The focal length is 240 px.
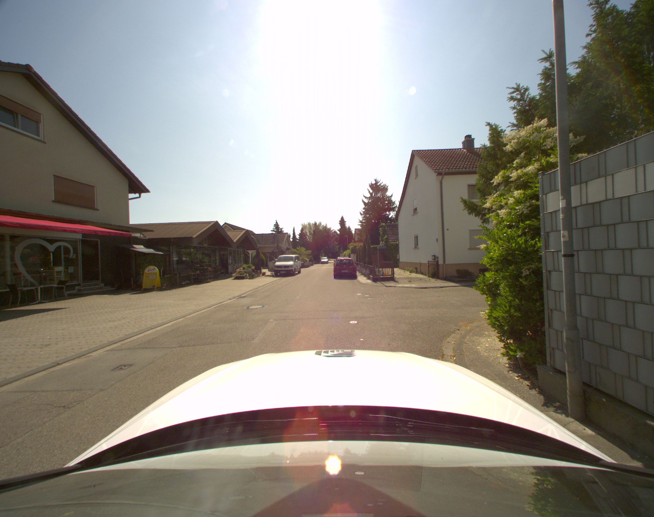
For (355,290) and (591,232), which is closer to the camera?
(591,232)

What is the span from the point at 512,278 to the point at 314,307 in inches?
217

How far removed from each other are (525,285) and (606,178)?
1362 mm

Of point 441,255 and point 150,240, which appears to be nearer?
point 441,255

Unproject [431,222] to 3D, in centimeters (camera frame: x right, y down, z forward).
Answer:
(655, -222, 1608)

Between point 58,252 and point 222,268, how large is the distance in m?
10.0

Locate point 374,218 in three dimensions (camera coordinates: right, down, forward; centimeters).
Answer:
(970, -870, 5603)

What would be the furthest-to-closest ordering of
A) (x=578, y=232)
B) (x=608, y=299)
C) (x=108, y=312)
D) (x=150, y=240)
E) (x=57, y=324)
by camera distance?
(x=150, y=240)
(x=108, y=312)
(x=57, y=324)
(x=578, y=232)
(x=608, y=299)

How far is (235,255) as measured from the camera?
2638 centimetres

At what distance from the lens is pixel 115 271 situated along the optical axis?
14185 millimetres

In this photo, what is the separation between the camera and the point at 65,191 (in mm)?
11864

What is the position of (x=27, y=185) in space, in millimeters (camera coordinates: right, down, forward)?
(-12924, -3006, 10395)

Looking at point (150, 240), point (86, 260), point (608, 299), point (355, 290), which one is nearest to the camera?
point (608, 299)

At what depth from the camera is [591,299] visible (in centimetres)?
217

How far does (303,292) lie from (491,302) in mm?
8445

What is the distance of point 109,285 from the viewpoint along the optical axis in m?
13.8

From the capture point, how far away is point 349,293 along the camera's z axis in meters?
10.5

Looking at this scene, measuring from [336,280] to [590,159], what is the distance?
1481cm

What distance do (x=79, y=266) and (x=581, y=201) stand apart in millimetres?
18695

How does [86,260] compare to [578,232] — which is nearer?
[578,232]

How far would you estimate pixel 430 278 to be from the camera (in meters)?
14.7

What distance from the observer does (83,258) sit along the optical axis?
13.2 metres

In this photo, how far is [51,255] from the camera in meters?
15.1
